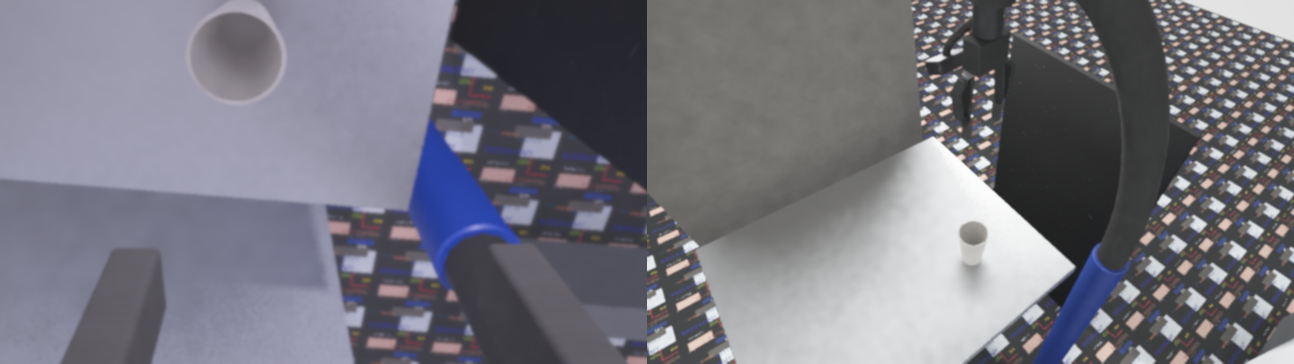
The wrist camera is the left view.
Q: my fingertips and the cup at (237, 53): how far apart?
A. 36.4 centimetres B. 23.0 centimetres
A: A.
